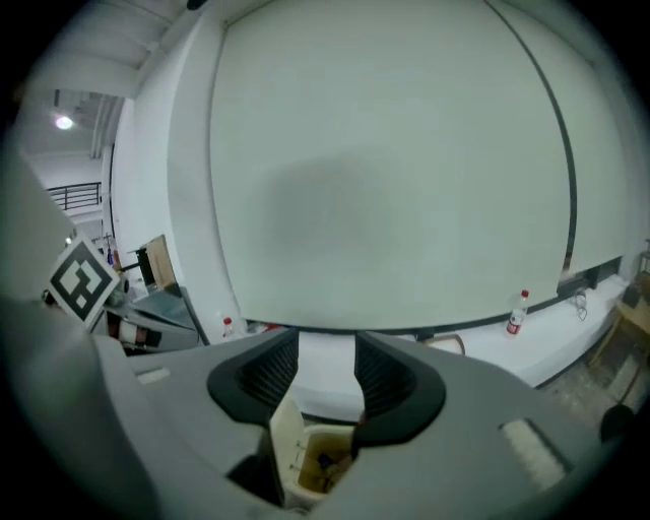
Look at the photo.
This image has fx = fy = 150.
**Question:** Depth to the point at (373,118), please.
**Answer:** about 0.373 m

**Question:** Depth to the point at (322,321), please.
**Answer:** about 0.608 m

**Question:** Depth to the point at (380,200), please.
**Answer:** about 0.445 m

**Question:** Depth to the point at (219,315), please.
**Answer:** about 0.625 m

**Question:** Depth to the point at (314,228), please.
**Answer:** about 0.521 m

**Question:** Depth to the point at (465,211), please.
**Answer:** about 0.379 m

